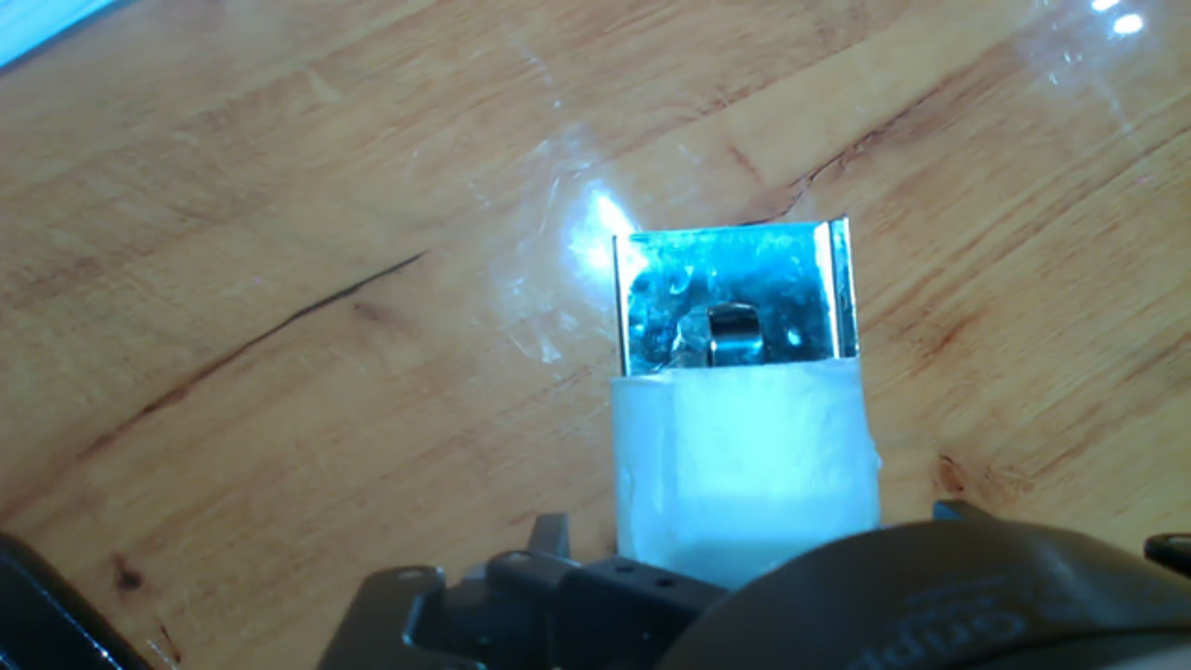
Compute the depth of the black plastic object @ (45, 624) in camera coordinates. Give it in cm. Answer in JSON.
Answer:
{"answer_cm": 36.0}
